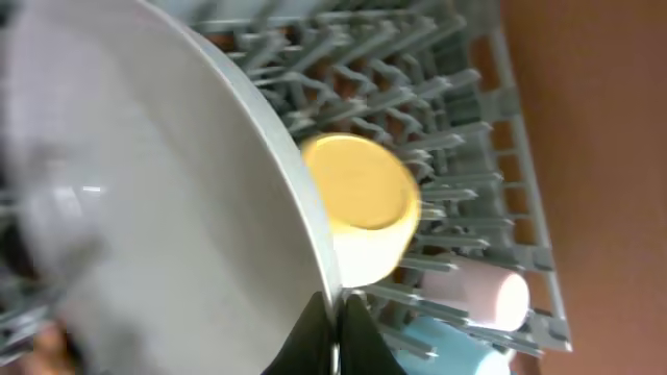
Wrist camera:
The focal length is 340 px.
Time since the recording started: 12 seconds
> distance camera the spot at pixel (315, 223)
about 80 millimeters
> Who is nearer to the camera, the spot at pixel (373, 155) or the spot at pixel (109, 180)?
the spot at pixel (109, 180)
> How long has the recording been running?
12 seconds
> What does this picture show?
A large pale plate is held close to the camera above a grey pronged rack that holds yellow, pink and light blue items on a brown surface.
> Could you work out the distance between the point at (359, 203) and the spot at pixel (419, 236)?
about 176 millimeters
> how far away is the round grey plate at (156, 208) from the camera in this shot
about 144 millimeters
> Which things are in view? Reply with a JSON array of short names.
["pale round plate", "grey rack with prongs", "yellow and white rounded object", "pink object", "light blue object", "brown surface", "black gripper tip"]
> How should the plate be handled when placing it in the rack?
Hold it firmly by the rim and lower it gently between the prongs.
